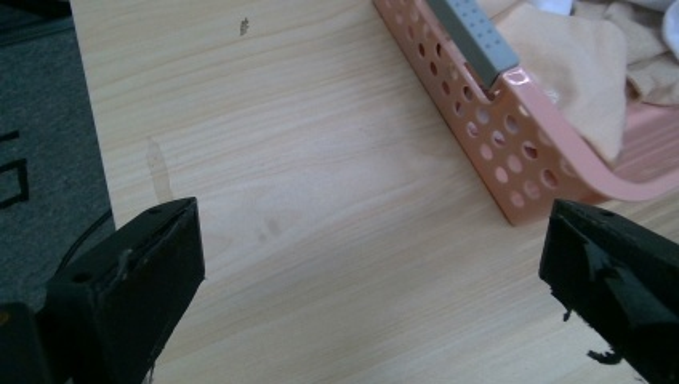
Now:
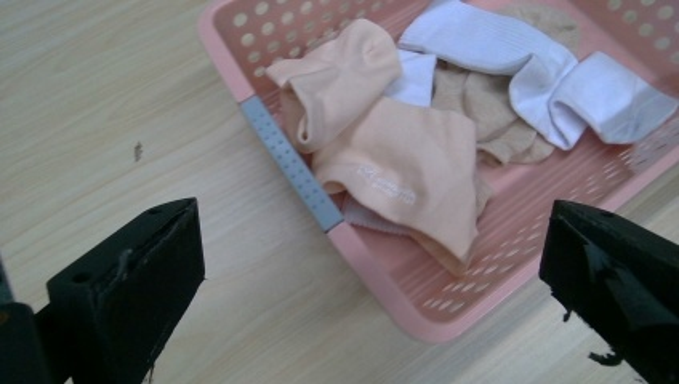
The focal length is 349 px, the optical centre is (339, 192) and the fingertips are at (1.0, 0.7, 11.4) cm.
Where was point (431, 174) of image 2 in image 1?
[580, 75]
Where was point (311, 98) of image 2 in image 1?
out of view
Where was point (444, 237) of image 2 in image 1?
[594, 135]
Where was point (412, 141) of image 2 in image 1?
[557, 44]
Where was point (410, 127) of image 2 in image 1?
[555, 31]
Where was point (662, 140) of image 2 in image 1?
out of view
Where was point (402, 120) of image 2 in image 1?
[546, 24]
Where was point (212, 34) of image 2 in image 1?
out of view
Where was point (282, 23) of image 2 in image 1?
out of view
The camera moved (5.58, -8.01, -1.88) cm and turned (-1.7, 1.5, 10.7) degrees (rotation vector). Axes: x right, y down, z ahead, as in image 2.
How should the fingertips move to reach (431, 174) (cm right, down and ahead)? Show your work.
Same point in image 1: (580, 75)
Lens distortion: small
With the camera's turn undone = (580, 75) rotated by (1.7, -1.5, -10.7) degrees = (543, 24)
Shift in y = 24 - 174 = -150 px
Pixels from centre = 24 - 192 = -168 px
Depth = (focal length × move down - pixels from centre × move ahead) / shift = (349 × (-8.01) - (-168) × (-1.88)) / (-150) = (-2795.49 - 315.84) / (-150) = -3111.33 / (-150) = 20.7 cm
Right of the camera = (x - centre x) × depth / focal length = (431 - 339) × 20.7 / 349 = 5.5 cm
Down from the camera = (y - centre y) × depth / focal length = (174 - 192) × 20.7 / 349 = -1.1 cm
Offset = (right, down, depth) - fingertips = (5.5, -1.1, 20.7) - (1.0, 0.7, 11.4) = (4.5, -1.8, 9.3) cm
Would the fingertips close on that exact spot? no
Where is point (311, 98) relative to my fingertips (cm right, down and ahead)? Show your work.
Same point in image 1: out of view, so can't triangulate
Estimated depth ≈ 19.9 cm
Right of the camera = (x - centre x) × depth / focal length = (311 - 339) × 19.9 / 349 = -1.6 cm
Down from the camera = (y - centre y) × depth / focal length = (98 - 192) × 19.9 / 349 = -5.4 cm
Offset = (right, down, depth) - fingertips = (-1.6, -5.4, 19.9) - (1.0, 0.7, 11.4) = (-2.6, -6.1, 8.5) cm
Would the fingertips close on that exact spot? no
